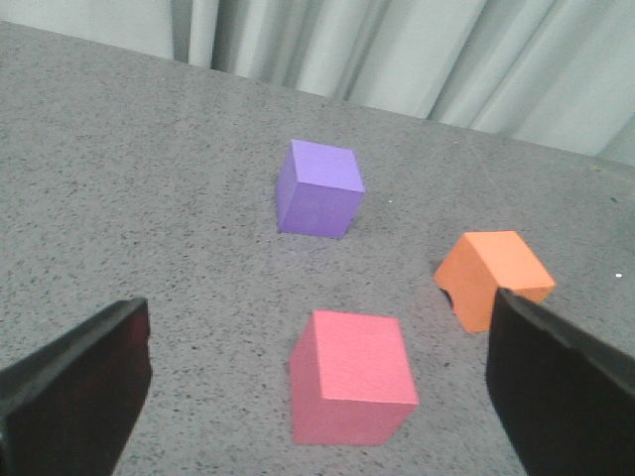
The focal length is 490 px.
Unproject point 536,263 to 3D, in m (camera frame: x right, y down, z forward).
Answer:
(0.186, 0.039, 0.419)

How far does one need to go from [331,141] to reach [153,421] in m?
0.37

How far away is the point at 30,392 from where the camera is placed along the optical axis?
0.07 meters

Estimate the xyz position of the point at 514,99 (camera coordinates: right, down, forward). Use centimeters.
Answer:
(27.1, -16.3, 68.0)

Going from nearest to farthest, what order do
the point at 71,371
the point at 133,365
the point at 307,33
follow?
the point at 71,371
the point at 133,365
the point at 307,33

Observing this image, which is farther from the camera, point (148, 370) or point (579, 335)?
point (148, 370)

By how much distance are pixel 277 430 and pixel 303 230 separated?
0.18 m

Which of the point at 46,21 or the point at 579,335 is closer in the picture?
the point at 579,335

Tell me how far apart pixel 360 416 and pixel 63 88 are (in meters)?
0.42

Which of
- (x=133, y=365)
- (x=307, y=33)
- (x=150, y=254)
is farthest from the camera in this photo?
(x=307, y=33)

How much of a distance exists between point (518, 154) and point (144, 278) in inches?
21.56

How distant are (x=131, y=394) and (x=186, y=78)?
52.3 cm

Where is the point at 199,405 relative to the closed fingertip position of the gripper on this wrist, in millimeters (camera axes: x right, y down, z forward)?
(-74, 84, 192)

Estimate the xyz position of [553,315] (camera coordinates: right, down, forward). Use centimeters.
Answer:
(4.8, 2.0, 10.0)

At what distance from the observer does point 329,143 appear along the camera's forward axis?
1.869 ft

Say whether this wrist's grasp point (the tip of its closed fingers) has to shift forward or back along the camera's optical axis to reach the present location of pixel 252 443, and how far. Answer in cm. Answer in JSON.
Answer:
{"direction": "forward", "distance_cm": 18.5}

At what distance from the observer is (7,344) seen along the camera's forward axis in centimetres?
30.0

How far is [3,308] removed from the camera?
315 mm

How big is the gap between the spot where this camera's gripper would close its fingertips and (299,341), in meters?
0.22

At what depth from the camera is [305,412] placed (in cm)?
29.7

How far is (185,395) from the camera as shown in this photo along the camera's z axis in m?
0.31

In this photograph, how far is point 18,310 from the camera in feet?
1.04

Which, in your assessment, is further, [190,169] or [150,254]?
[190,169]

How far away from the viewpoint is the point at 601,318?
49.1 centimetres

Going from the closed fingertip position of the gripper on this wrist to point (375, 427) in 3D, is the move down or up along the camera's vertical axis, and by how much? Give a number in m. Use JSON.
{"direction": "down", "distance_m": 0.097}

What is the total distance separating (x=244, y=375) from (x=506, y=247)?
0.24 meters

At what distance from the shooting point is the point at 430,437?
340 mm
